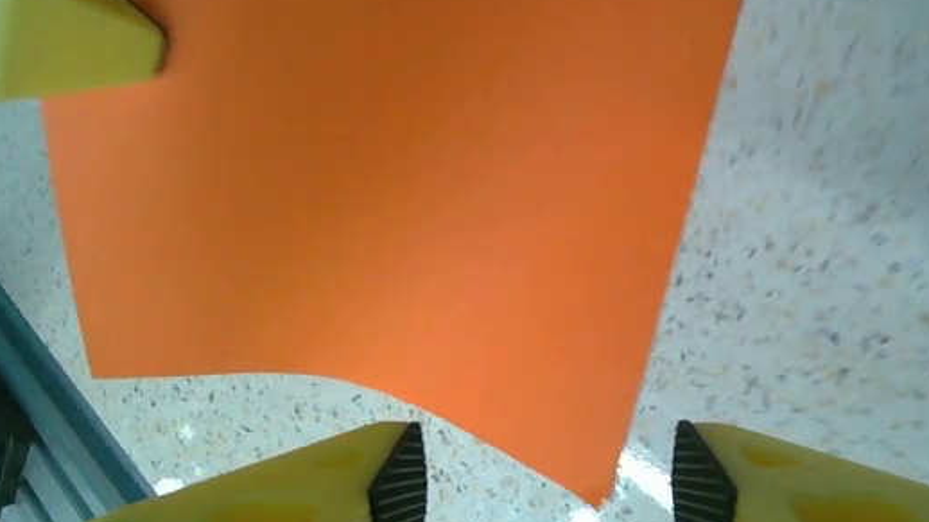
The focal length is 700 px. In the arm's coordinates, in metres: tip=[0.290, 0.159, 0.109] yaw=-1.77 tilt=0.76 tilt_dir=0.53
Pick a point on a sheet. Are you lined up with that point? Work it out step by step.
Sheet: pixel (393, 99)
Spot straight below the gripper: (768, 354)
Offset right in the image: about -0.090 m
Offset up in the image: about 0.071 m
Image right, in the arm's axes = (cos(yaw), sin(yaw)) = (cos(-1.77), sin(-1.77)) = (-0.198, -0.980)
Image up, in the arm's axes = (-sin(yaw), cos(yaw)) = (0.980, -0.198)
Move = offset right * image right + offset up * image up = -0.090 * (-0.198, -0.980) + 0.071 * (0.980, -0.198) = (0.087, 0.074) m
Target = tip + move = (0.290, 0.159) + (0.087, 0.074) = (0.377, 0.233) m
Distance to move = sqrt(0.087^2 + 0.074^2) = 0.114 m
Lined up (within 0.02 m)? 0.114 >= 0.02, so no
